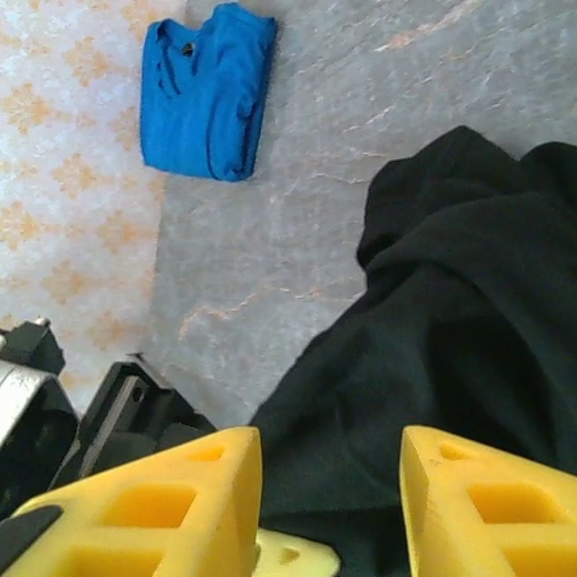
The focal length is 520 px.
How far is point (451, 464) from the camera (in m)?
0.07
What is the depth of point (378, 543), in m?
0.16
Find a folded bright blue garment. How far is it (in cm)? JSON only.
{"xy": [206, 90], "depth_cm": 52.0}
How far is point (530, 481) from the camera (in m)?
0.07
